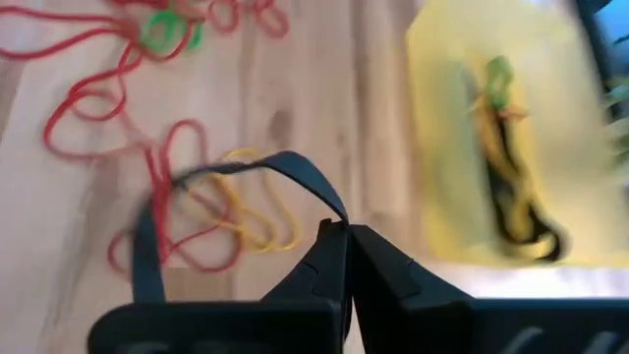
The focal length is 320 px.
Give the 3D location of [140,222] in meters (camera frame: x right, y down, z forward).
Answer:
(-0.104, 0.026, 0.182)

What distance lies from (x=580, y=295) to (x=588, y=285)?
0.75 inches

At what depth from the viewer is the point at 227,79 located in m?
0.229

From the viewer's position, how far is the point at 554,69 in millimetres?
362

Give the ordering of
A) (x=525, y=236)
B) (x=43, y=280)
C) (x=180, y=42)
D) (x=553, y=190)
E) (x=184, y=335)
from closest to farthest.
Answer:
(x=184, y=335) < (x=43, y=280) < (x=180, y=42) < (x=525, y=236) < (x=553, y=190)

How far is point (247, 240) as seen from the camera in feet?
0.666

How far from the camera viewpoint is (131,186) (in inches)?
7.31

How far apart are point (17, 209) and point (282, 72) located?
0.600ft

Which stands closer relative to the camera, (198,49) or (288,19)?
(198,49)

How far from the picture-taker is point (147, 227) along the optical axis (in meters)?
0.183

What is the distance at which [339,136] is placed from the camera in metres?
0.255

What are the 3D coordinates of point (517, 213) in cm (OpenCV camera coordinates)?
(18.6, 3.4, 29.9)

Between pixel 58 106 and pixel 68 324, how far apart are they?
11.9 cm

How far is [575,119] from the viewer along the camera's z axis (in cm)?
36.0

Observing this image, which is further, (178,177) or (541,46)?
(541,46)

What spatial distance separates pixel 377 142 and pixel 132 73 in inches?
7.30

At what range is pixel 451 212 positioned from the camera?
0.832ft

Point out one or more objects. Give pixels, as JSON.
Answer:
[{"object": "wide black rubber band", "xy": [285, 161]}]
